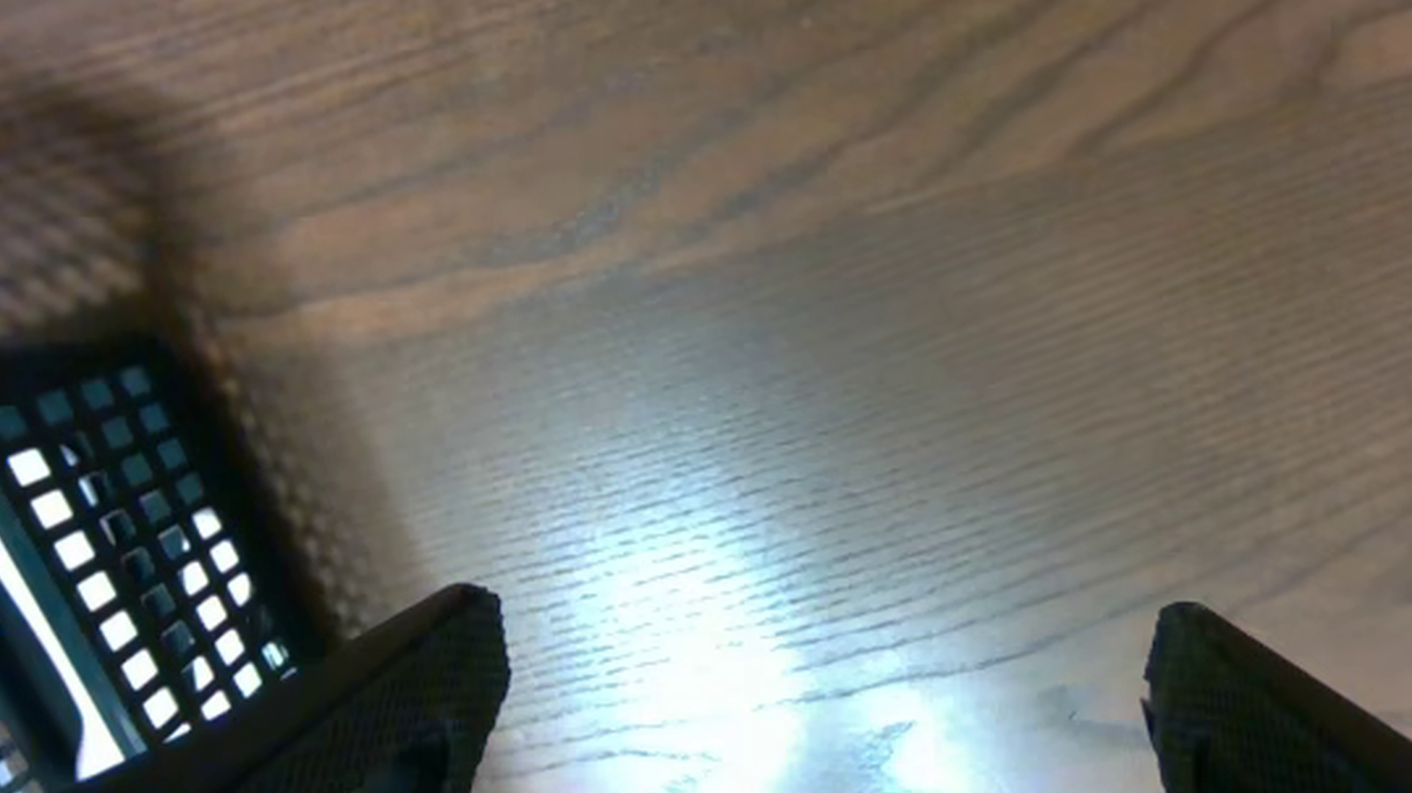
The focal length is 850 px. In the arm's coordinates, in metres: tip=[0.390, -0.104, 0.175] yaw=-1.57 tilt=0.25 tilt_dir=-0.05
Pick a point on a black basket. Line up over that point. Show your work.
Black basket: at (150, 613)
Where the gripper would land: (815, 353)
Error right in the image ≈ -0.186 m
Error up in the image ≈ -0.066 m
Image right, in the arm's axes = (cos(yaw), sin(yaw)) = (cos(-1.57), sin(-1.57)) = (0.001, -1.000)
Image up, in the arm's axes = (-sin(yaw), cos(yaw)) = (1.000, 0.001)
Move = error right × image right + error up × image up = -0.186 × (0.001, -1.000) + (-0.066) × (1.000, 0.001) = (-0.066, 0.186) m
Goal = tip + move = (0.390, -0.104) + (-0.066, 0.186) = (0.324, 0.082) m
Length of the move = √((-0.066)² + 0.186²) = 0.197 m
Lined up already (within 0.02 m)? 0.197 ≥ 0.02, so no
